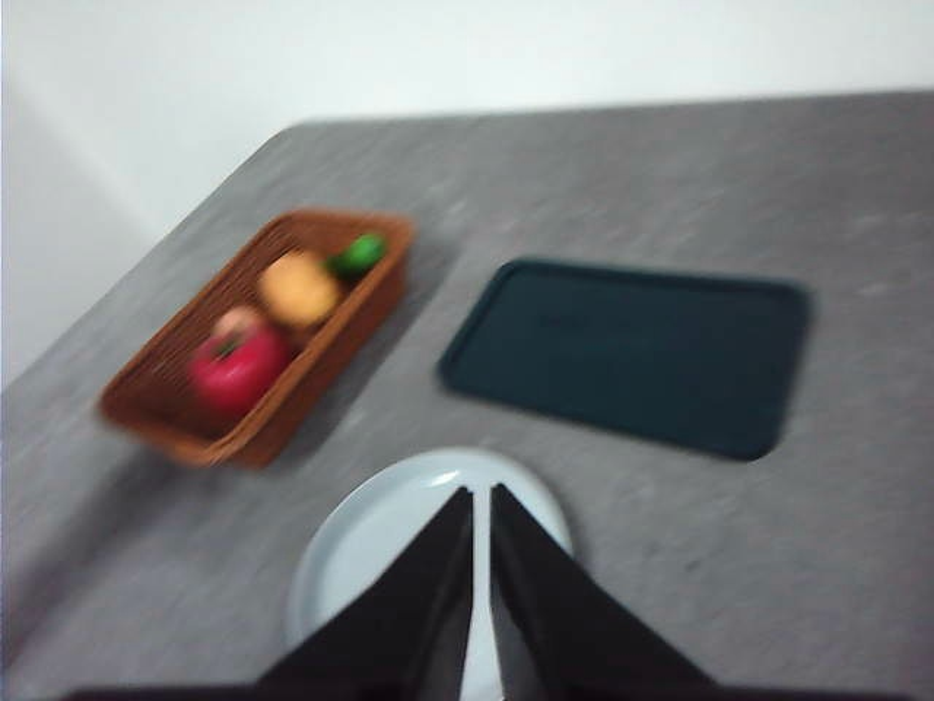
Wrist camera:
planar fingertip move to the white plate seen at (364,535): Left 82 mm / down 221 mm
